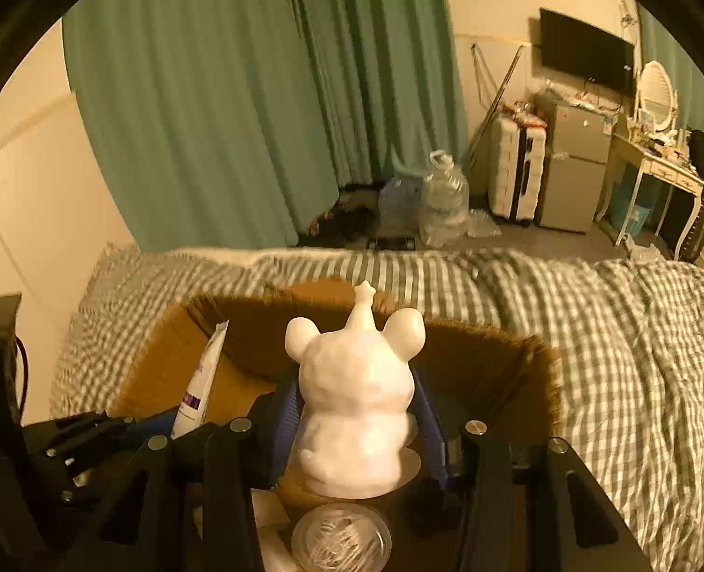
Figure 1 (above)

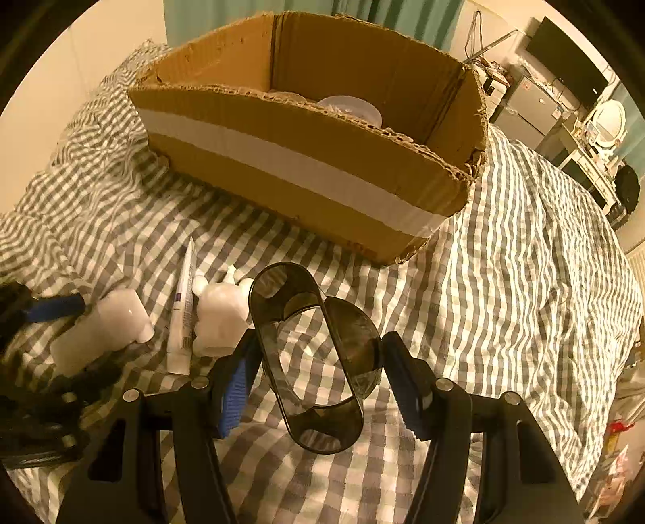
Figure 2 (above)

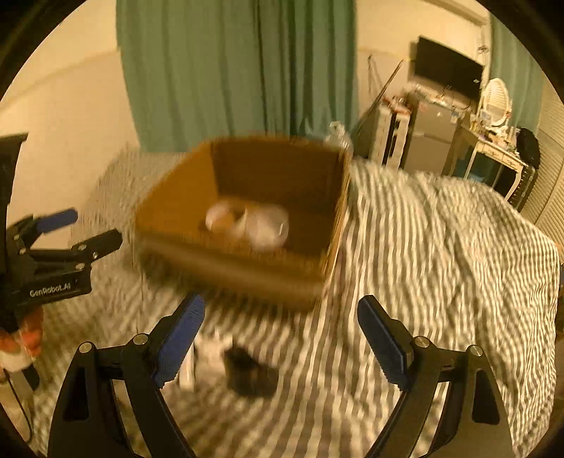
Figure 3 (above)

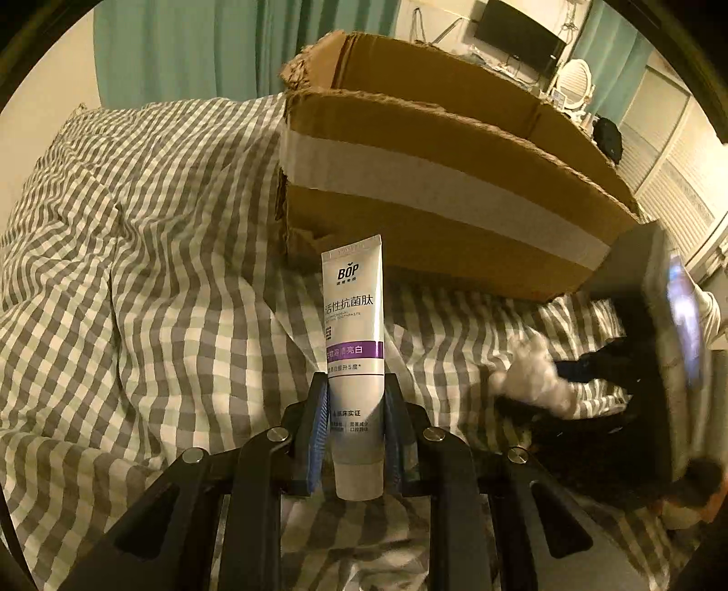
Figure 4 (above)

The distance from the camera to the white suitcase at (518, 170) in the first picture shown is 1.3 metres.
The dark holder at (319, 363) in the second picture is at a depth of 0.2 metres.
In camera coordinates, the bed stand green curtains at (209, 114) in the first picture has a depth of 0.9 metres.
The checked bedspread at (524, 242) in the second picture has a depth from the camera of 0.3 metres.
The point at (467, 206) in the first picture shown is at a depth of 1.5 metres.
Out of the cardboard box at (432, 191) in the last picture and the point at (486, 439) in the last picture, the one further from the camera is the point at (486, 439) in the last picture.
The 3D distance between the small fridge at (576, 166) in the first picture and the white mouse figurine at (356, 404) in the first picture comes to 1.8 metres.
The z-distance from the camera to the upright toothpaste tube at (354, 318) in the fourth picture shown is 0.1 metres.
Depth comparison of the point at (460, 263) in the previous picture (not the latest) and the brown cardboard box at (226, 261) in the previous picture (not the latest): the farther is the point at (460, 263) in the previous picture (not the latest).
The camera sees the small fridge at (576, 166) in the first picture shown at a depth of 1.2 metres.
